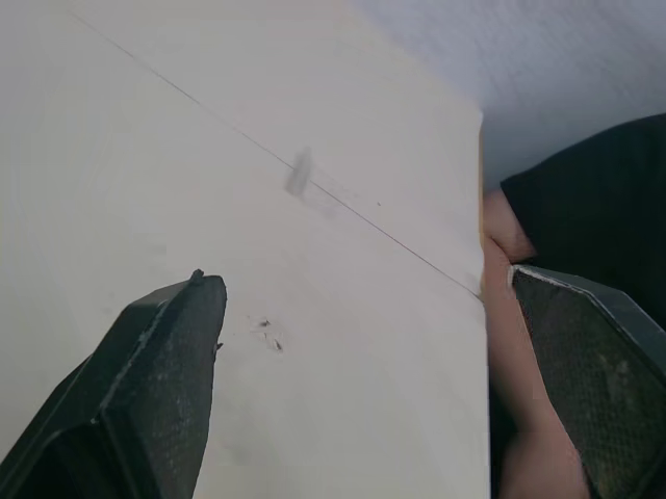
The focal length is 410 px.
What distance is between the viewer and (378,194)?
0.32m

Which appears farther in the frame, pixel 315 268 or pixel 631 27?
pixel 631 27

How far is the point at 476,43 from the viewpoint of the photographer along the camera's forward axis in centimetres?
54.2

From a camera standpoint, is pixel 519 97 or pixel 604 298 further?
pixel 519 97

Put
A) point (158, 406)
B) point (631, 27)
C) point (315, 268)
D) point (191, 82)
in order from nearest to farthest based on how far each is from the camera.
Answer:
point (158, 406), point (315, 268), point (191, 82), point (631, 27)

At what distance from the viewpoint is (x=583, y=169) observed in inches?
18.66

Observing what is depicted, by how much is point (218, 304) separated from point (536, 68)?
23.21 inches

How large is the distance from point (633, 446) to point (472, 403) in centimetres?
18.7

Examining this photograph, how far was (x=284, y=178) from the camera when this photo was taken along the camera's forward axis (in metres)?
0.27

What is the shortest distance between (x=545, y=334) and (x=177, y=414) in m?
0.07

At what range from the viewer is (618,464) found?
2.48 inches

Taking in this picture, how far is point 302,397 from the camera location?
0.17 metres

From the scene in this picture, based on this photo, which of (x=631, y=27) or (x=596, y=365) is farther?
(x=631, y=27)

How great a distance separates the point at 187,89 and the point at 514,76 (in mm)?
459

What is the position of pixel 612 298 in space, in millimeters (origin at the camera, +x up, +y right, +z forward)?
(-9, 47, 70)

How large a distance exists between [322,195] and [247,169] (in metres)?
0.05

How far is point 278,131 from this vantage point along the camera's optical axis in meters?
0.30

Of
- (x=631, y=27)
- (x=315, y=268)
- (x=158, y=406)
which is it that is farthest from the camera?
(x=631, y=27)

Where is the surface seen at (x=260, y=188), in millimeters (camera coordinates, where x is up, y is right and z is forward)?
(37, -46, 250)

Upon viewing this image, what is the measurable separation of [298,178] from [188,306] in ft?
0.69

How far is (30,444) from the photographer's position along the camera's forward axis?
5.4cm

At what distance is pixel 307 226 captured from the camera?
25.2 centimetres

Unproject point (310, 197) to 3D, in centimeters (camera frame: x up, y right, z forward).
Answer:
(3.4, -1.7, 27.2)
